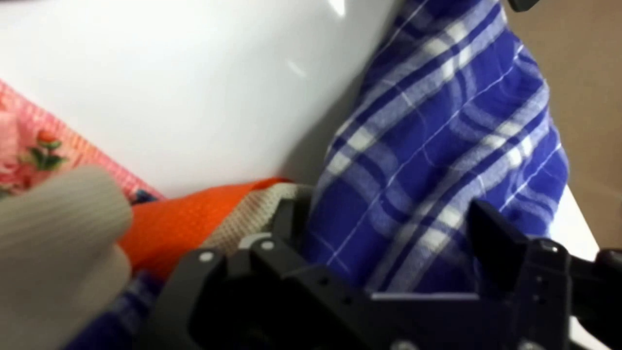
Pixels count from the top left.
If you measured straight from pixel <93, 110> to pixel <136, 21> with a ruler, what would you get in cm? A straight line from pixel <93, 110> to pixel <136, 21> would be 4.4 cm long.
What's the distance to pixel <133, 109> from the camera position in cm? Looking through the camera, pixel <133, 109> is about 16.5 cm away.
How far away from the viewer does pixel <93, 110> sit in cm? The distance from the camera to pixel <93, 110> comes out to 15.8 cm.
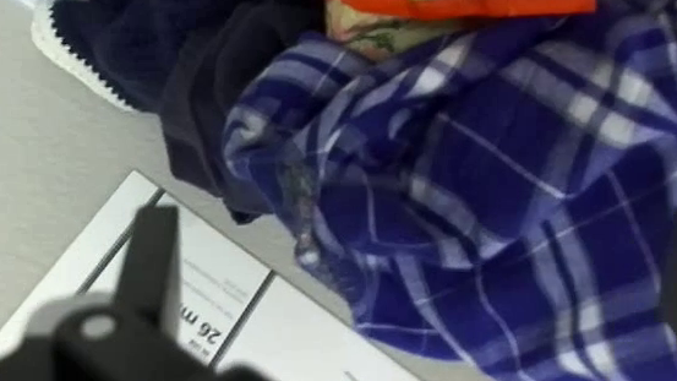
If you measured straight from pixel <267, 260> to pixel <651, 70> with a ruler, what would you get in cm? A straight line from pixel <267, 260> to pixel <651, 70> would be 53.9 cm long.
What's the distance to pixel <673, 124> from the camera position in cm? Looking through the camera, pixel <673, 124> is about 25.8 cm away.
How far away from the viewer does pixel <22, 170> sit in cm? The distance from the camera to pixel <22, 170> comes out to 72.4 cm.
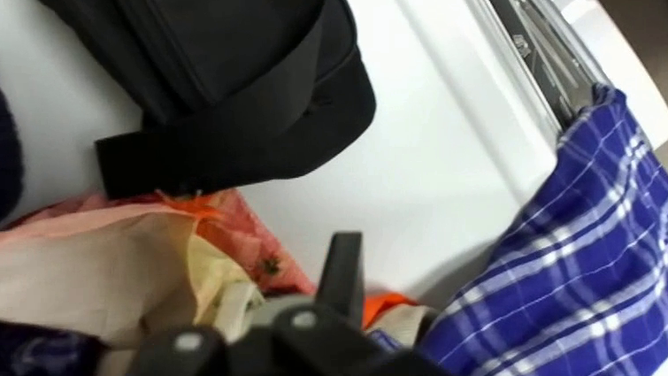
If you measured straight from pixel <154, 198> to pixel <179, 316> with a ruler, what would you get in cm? A straight line from pixel <154, 198> to pixel <179, 316> would be 9.4 cm long.
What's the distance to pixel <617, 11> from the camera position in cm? Looking through the camera, pixel <617, 11> is about 142.4 cm away.
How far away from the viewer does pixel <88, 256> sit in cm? The distance from the camera to pixel <88, 256> comes out to 33.7 cm.
